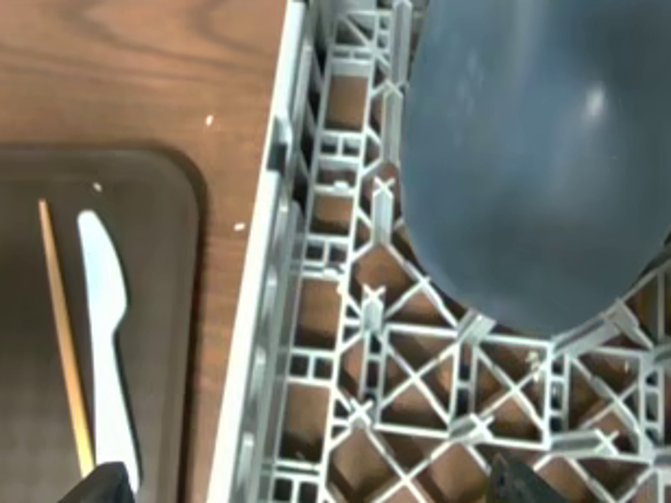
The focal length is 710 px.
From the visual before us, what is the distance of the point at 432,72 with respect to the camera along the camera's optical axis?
0.856 feet

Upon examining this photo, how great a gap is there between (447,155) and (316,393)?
7.53 inches

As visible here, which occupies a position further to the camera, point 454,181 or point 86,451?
point 86,451

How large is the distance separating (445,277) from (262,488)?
0.168m

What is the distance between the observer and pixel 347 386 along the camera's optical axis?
0.390m

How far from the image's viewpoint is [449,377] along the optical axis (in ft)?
1.271

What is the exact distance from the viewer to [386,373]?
39.0 centimetres

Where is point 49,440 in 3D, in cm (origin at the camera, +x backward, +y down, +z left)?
(-39.7, 10.8, 16.3)

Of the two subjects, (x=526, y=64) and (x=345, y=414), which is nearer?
(x=526, y=64)

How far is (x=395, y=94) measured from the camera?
43.6 cm

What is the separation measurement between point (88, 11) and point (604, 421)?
41.9cm

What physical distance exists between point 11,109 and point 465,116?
1.147 feet

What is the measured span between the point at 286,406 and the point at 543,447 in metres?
0.139

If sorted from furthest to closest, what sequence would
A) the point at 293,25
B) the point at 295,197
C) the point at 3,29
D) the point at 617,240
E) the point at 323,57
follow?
the point at 3,29 → the point at 323,57 → the point at 295,197 → the point at 293,25 → the point at 617,240

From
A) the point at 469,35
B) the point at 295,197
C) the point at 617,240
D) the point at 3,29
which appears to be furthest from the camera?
the point at 3,29

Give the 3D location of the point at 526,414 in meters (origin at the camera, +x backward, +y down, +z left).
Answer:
(-0.381, 0.088, -0.102)

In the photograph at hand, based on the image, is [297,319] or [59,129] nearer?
[297,319]

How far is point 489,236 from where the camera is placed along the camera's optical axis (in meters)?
0.230

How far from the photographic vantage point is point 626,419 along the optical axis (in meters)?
0.375

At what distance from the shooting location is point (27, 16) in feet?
1.593

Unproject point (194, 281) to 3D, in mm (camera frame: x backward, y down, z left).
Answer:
(-421, 18, 84)

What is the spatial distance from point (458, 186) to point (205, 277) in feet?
0.728

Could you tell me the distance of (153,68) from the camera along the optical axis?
468 millimetres
